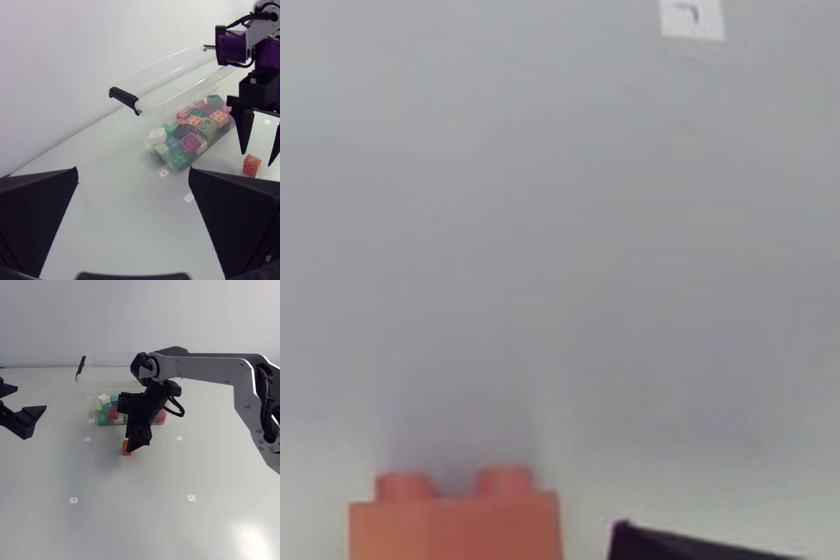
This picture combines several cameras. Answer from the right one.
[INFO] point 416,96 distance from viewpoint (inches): 7
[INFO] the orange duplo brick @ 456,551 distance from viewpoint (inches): 5
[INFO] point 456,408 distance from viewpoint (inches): 6
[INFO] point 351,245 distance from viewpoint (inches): 6
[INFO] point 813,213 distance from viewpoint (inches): 7
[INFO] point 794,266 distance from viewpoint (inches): 7
